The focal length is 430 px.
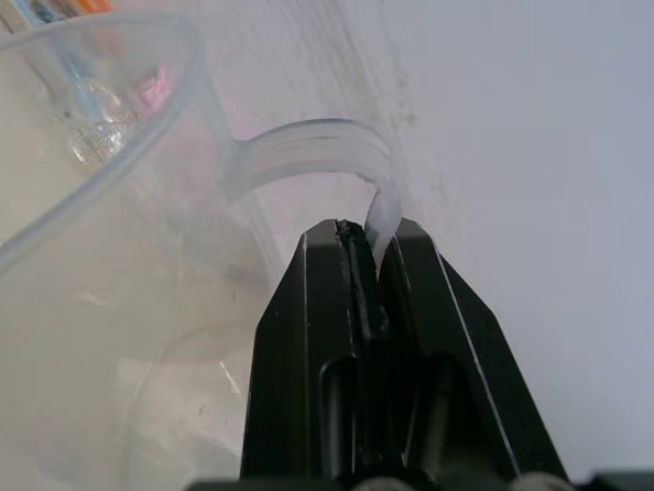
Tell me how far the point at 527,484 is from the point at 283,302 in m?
0.04

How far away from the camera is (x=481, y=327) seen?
64 mm

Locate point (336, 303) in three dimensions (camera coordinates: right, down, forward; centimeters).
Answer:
(0.1, 0.8, 6.4)

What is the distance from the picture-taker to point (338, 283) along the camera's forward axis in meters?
0.07

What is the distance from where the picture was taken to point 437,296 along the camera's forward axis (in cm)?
6.5

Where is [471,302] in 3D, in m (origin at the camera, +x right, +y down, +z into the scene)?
(0.022, 0.009, 0.067)

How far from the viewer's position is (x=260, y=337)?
2.52 inches

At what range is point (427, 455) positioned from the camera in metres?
0.07

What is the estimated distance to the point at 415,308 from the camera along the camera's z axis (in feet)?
0.20

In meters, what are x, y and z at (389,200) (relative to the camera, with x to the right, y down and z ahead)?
(0.012, -0.008, 0.082)

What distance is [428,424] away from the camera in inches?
2.51

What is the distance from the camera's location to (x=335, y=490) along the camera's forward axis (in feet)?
0.18

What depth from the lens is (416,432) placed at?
0.216 feet
